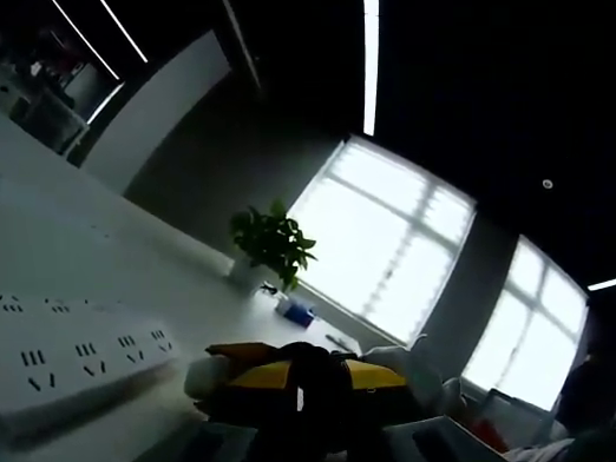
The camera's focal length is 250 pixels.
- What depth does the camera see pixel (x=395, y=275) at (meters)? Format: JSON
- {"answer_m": 2.24}
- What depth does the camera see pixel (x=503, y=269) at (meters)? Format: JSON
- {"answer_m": 1.92}
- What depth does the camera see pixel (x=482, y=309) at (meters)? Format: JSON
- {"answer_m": 1.86}
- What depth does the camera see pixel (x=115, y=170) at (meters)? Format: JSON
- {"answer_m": 2.12}
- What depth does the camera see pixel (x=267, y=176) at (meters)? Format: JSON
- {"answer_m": 2.67}
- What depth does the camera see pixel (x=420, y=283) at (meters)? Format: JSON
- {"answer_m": 2.17}
